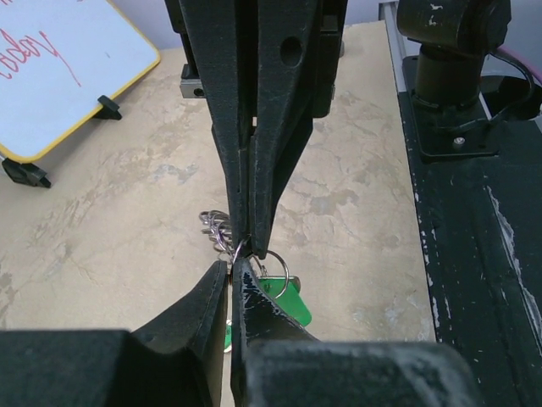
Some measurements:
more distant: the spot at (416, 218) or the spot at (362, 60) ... The spot at (362, 60).
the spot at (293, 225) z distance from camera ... 13.7 in.
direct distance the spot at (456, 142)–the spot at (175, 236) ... 11.7 in.
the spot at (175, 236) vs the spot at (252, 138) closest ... The spot at (252, 138).
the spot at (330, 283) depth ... 11.9 in.
